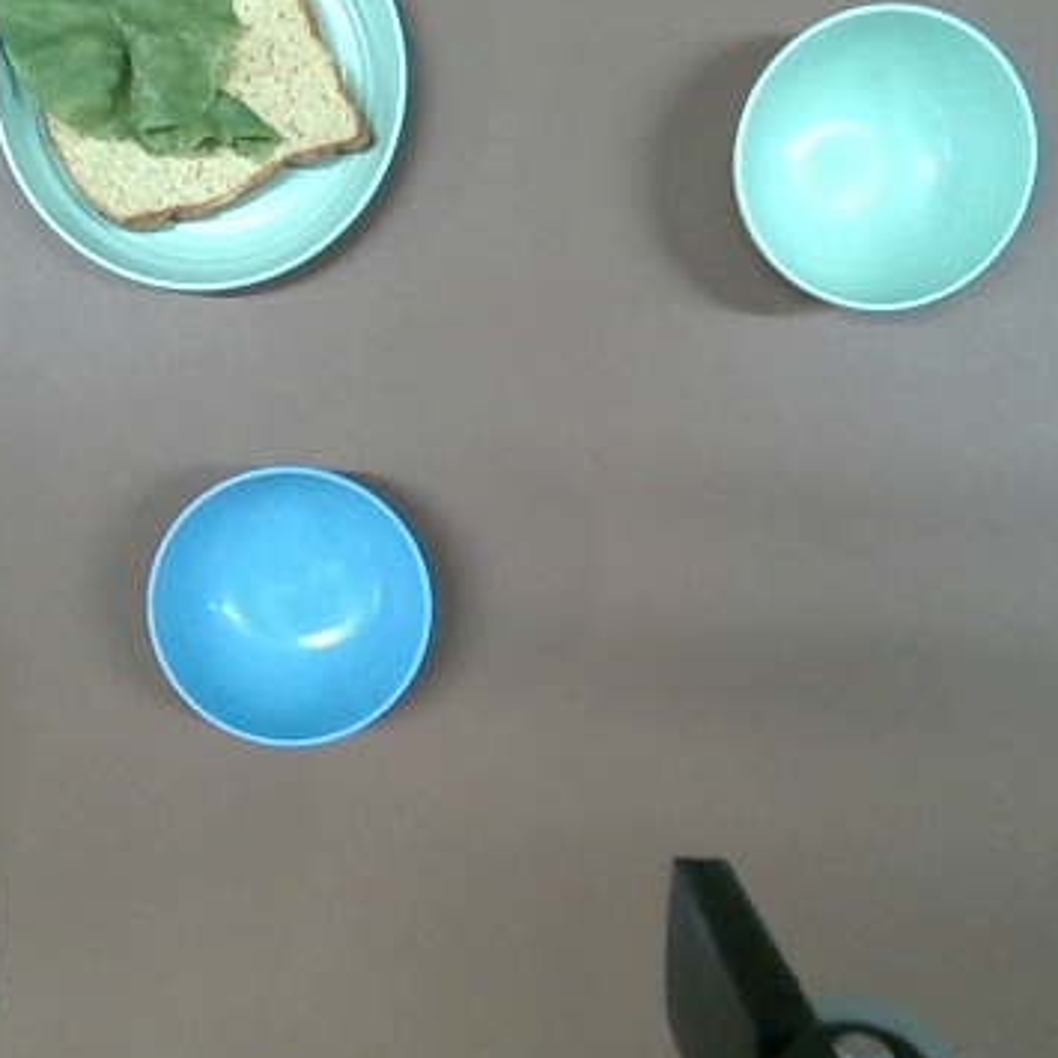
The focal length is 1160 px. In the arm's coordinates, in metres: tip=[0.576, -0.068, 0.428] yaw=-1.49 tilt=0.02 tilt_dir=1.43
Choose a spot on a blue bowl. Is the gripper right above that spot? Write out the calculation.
Blue bowl: at (290, 591)
Where the gripper would land: (400, 545)
Gap right in the image ≈ -0.057 m
Gap up in the image ≈ -0.027 m
Image right, in the arm's axes = (cos(yaw), sin(yaw)) = (cos(-1.49), sin(-1.49)) = (0.081, -0.997)
Image up, in the arm's axes = (-sin(yaw), cos(yaw)) = (0.997, 0.081)
Move = gap right × image right + gap up × image up = -0.057 × (0.081, -0.997) + (-0.027) × (0.997, 0.081) = (-0.032, 0.055) m
New position = tip + move = (0.576, -0.068) + (-0.032, 0.055) = (0.544, -0.013) m
Distance to move = √((-0.032)² + 0.055²) = 0.064 m
Lined up (within 0.02 m)? 0.064 ≥ 0.02, so no
